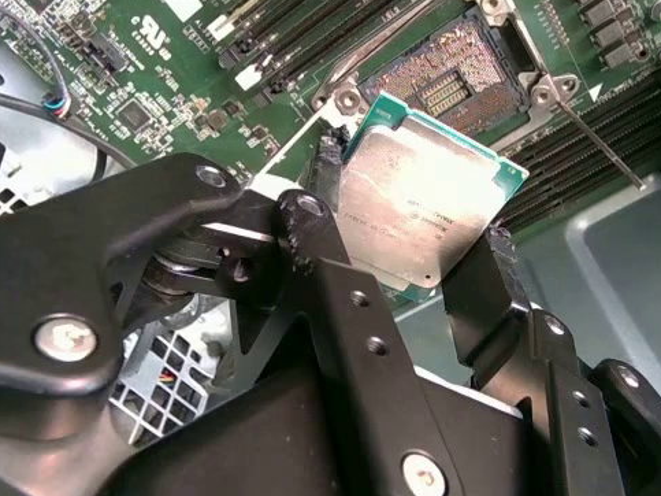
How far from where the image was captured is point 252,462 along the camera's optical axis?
6.5 centimetres

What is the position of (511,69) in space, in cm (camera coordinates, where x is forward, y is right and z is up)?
(22.7, 7.8, 7.7)

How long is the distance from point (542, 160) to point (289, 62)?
0.412 feet

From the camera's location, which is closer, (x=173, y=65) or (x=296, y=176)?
(x=173, y=65)

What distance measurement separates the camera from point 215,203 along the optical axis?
107mm

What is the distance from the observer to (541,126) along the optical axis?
242 mm

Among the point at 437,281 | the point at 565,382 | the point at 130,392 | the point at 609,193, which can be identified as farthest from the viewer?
the point at 130,392

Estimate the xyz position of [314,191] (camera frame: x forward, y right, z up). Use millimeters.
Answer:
(139, -4, 15)

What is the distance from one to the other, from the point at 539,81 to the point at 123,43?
0.179 m

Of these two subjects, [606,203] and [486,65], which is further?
[606,203]

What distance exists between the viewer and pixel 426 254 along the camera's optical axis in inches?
5.91

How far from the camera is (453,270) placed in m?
0.150

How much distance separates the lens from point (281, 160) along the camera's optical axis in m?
0.261

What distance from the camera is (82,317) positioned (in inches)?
2.74

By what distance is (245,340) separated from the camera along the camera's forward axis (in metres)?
0.118

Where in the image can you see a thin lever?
(602, 144)

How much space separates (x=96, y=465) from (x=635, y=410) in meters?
0.091

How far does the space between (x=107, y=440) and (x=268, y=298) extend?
56 millimetres
